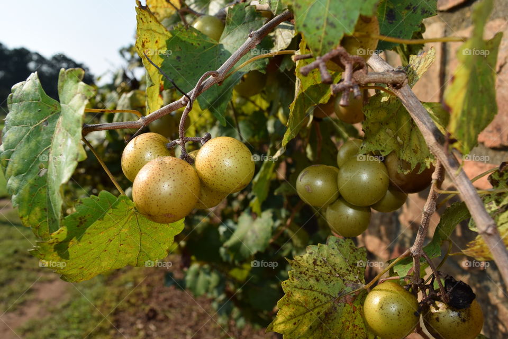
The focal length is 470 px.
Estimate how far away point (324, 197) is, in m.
0.213
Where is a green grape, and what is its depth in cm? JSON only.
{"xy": [363, 180], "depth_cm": 19.7}
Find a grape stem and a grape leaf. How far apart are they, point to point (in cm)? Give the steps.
Grape stem: pixel (202, 83), depth ≈ 18.4 cm
Grape leaf: pixel (105, 238), depth ≈ 18.5 cm
Difference across the image ≈ 7.2 cm
Depth difference = 18.5 − 18.4 = 0.1 cm
Distance = √(difference across the image² + depth difference²) = √(7.2² + 0.1²) = 7.2 cm
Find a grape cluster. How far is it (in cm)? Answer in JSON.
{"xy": [359, 187], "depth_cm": 19.7}
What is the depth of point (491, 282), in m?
0.243
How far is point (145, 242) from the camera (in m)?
0.193
